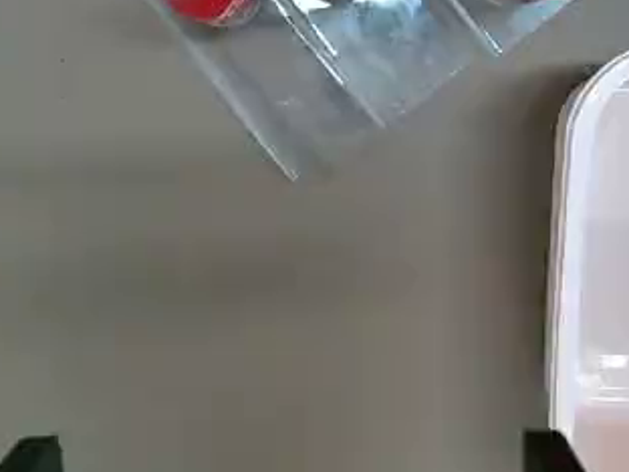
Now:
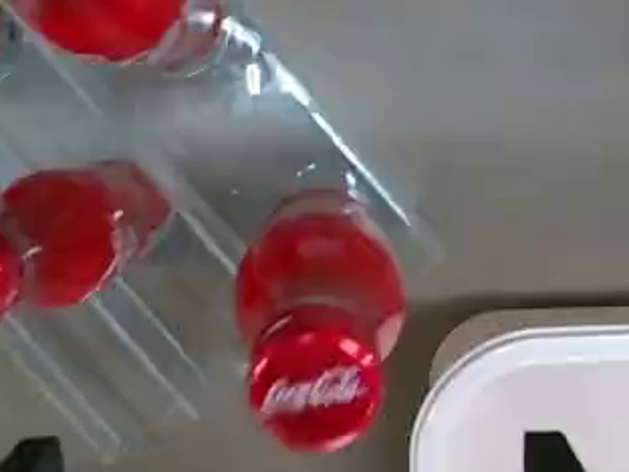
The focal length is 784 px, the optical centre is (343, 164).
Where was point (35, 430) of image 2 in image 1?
[232, 164]
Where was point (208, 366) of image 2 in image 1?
[374, 114]
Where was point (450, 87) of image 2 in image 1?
out of view
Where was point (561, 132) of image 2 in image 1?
out of view
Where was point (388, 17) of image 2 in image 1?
out of view
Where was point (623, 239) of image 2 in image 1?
out of view
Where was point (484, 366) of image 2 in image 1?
out of view
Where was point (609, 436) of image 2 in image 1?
out of view
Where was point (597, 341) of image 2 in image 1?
out of view
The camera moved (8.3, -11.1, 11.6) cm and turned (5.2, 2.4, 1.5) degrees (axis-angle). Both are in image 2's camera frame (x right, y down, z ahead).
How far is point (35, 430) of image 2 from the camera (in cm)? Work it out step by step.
In image 1: (232, 164)
Lens distortion: small
Corrected for the turn = (232, 164) rotated by (-5.2, -2.4, -1.5) degrees = (199, 239)
Disparity in y = 239 - 430 = -191 px
Pixels from centre = 239 - 164 = 75 px
Depth = (focal length * move down - pixels from centre * move ahead) / disparity = (784 * (-11.1) - 75 * 11.6) / (-191) = (-8702.4 - 870) / (-191) = -9572.4 / (-191) = 50.1 cm
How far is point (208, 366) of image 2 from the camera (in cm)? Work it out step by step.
In image 1: (374, 114)
Lens distortion: small
Corrected for the turn = (374, 114) rotated by (-5.2, -2.4, -1.5) degrees = (341, 185)
Disparity in y = 185 - 366 = -181 px
Pixels from centre = 185 - 164 = 21 px
Depth = (focal length * move down - pixels from centre * move ahead) / disparity = (784 * (-11.1) - 21 * 11.6) / (-181) = (-8702.4 - 243.6) / (-181) = -8946 / (-181) = 49.4 cm
